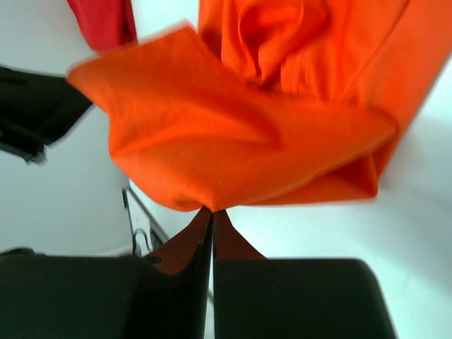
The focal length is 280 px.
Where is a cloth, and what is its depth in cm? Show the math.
Location: (284, 105)
Endpoints: (99, 105), (419, 105)
Span in the image = 419 - 99 = 320 px
True span ≈ 24.3 cm
Depth = focal length · true span / span in the image = 280 · 24.3 / 320 = 21.3 cm
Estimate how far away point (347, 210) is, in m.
0.254
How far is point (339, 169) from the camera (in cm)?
21.3
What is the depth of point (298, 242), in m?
0.321
